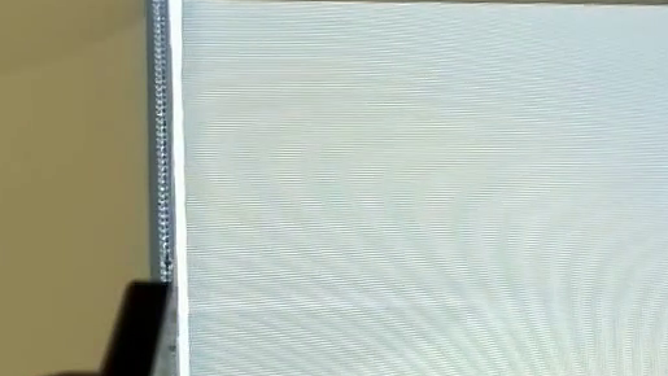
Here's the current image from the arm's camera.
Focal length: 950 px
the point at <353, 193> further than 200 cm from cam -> no
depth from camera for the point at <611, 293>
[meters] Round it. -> approx. 0.85 m
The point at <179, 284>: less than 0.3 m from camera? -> no
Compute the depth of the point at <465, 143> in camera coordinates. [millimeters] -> approx. 861 mm
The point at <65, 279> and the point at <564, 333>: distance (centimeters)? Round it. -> approx. 42 cm
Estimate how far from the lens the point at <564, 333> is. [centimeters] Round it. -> approx. 83 cm
